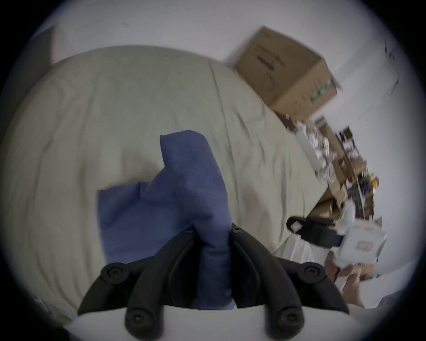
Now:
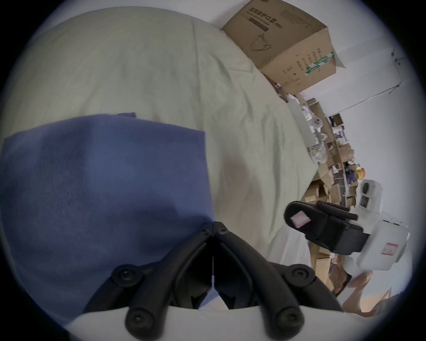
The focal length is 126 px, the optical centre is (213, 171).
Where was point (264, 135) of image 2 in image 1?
[274, 173]
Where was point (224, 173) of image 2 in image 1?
[249, 202]
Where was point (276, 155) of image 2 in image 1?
[283, 186]
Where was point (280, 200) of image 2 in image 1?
[286, 217]
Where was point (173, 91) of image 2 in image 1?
[217, 154]
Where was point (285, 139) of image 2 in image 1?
[292, 171]
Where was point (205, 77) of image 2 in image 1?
[233, 137]
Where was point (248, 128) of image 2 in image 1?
[262, 171]
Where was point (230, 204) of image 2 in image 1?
[253, 220]
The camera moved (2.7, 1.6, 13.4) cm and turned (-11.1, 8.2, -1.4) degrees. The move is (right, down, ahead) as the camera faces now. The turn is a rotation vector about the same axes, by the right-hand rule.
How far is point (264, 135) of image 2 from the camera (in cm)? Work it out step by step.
Same point in image 1: (274, 173)
Lens distortion: too large to triangulate
Depth by eye ≈ 26.5 cm
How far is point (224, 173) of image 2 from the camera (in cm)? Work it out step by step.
Same point in image 1: (249, 202)
Lens distortion: small
With the camera's turn undone = (249, 202) rotated by (11.1, -8.2, 1.4) degrees = (229, 177)
Parallax in x = 229 - 224 = 5 px, too small to triangulate
Depth by eye ≈ 17.0 cm
